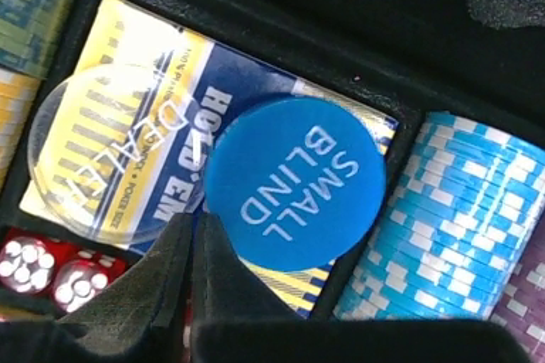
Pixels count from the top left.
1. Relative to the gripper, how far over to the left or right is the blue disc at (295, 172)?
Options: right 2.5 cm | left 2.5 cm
right 2.5 cm
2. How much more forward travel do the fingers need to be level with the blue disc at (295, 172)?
0.5 cm.
